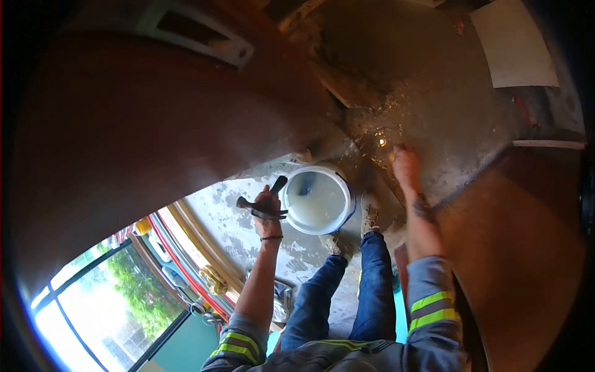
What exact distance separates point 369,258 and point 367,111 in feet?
2.380

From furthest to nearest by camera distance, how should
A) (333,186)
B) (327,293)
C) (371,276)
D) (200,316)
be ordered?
(200,316), (333,186), (327,293), (371,276)

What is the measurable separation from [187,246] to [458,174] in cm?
206.2

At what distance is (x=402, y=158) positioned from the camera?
0.478 metres

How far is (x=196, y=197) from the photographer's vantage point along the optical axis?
52.35 inches

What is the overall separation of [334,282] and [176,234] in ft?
4.490

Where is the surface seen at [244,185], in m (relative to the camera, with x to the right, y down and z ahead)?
(-0.361, -0.041, 1.166)

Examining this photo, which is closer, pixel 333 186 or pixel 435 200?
pixel 333 186

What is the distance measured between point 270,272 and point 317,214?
43.8 centimetres

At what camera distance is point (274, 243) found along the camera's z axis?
0.483m

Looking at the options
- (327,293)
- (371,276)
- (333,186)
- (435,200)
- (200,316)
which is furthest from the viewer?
(200,316)

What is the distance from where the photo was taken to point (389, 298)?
480 mm

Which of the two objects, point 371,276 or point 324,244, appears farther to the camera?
point 324,244

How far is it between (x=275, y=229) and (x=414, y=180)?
0.399 meters

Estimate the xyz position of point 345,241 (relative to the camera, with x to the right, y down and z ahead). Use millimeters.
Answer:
(251, 282, 1053)

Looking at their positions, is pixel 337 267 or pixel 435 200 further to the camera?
pixel 435 200

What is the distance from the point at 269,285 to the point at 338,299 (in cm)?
106.4

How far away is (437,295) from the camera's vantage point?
21.2 centimetres

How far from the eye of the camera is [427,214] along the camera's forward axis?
1.228ft

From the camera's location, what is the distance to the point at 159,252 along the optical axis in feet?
5.229

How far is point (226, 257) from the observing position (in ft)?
4.662

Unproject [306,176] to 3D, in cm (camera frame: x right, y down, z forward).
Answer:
(2.0, -6.5, 81.4)

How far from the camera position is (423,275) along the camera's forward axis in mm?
272
